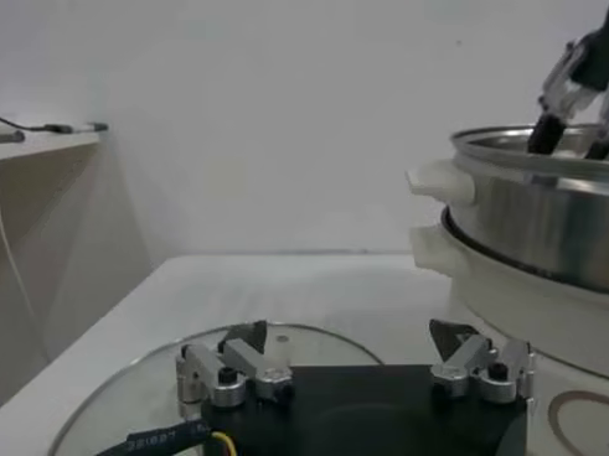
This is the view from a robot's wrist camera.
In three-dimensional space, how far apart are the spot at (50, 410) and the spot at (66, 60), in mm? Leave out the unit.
521

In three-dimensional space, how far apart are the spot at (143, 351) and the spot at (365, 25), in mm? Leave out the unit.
508

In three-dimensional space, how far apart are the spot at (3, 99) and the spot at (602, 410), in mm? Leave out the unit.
862

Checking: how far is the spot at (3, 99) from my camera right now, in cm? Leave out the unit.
68.0

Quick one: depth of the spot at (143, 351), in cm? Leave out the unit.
44.9

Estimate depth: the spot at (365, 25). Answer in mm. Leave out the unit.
571

